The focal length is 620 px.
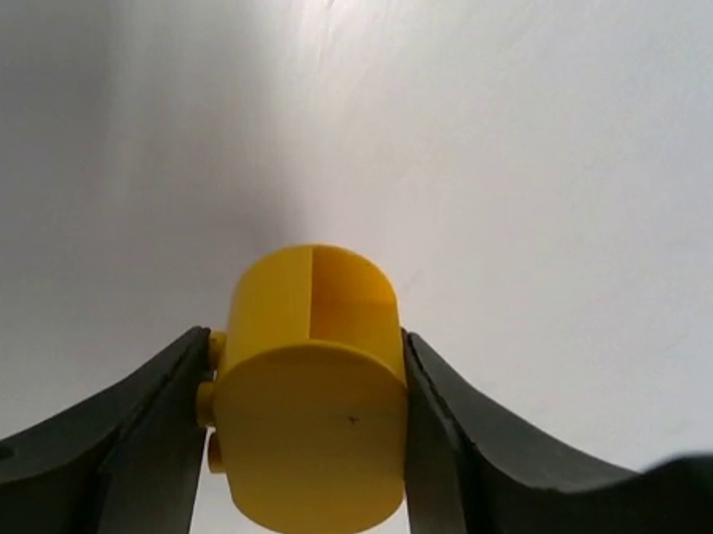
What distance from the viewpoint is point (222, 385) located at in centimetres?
11.7

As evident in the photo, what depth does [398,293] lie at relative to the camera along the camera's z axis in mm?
233

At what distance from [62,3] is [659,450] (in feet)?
1.060

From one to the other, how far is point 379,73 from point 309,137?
29 mm

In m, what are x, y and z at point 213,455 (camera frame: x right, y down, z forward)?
(-0.031, 0.041, 0.132)

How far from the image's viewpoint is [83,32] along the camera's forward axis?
16.7cm

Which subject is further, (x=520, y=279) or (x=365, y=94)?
(x=520, y=279)

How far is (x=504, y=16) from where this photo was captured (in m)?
0.192

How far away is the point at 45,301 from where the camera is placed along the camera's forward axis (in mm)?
202

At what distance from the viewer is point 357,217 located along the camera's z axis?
0.700ft

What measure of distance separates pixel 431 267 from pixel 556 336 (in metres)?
0.071

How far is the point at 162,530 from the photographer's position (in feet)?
0.335

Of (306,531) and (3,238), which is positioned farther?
(3,238)

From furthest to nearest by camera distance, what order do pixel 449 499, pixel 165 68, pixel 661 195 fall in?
pixel 661 195
pixel 165 68
pixel 449 499

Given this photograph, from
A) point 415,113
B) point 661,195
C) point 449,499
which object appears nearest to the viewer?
point 449,499

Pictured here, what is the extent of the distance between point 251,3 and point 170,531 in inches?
5.42

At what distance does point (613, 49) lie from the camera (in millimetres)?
205

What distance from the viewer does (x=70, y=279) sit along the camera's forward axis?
0.200 m

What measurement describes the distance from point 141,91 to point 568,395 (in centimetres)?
21.7

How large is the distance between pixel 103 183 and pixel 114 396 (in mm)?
108

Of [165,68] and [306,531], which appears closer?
[306,531]

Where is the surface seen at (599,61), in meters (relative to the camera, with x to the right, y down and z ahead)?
(0.080, -0.067, 0.206)

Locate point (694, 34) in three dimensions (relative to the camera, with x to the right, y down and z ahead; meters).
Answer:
(0.112, -0.077, 0.209)
